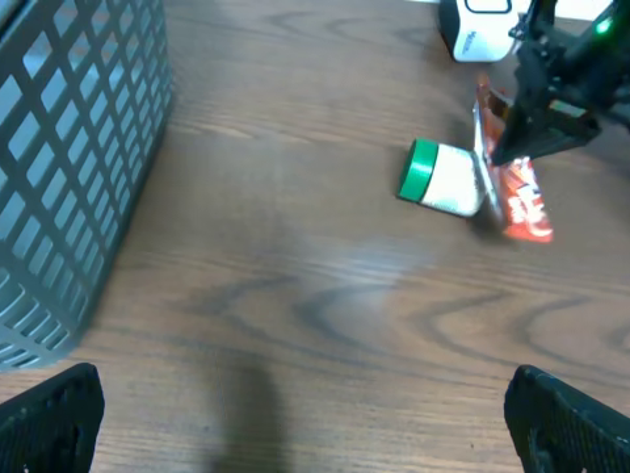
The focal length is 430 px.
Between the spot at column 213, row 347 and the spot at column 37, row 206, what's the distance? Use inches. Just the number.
7.7
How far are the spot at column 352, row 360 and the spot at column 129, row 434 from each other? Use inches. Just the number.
7.8
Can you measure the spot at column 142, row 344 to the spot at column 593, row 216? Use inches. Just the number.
20.4
